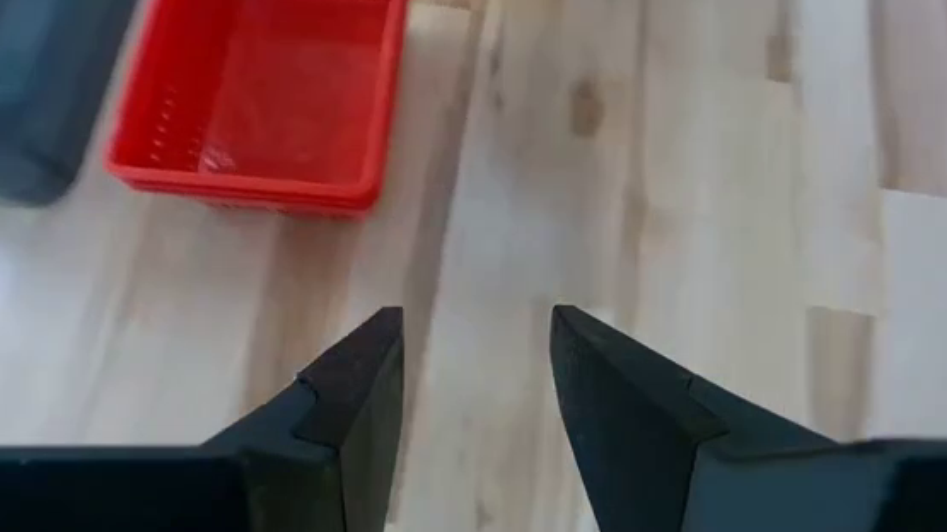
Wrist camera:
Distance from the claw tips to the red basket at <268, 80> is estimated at 0.248 m.
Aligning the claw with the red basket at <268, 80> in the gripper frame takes 0.103 m to the left and 0.033 m up.
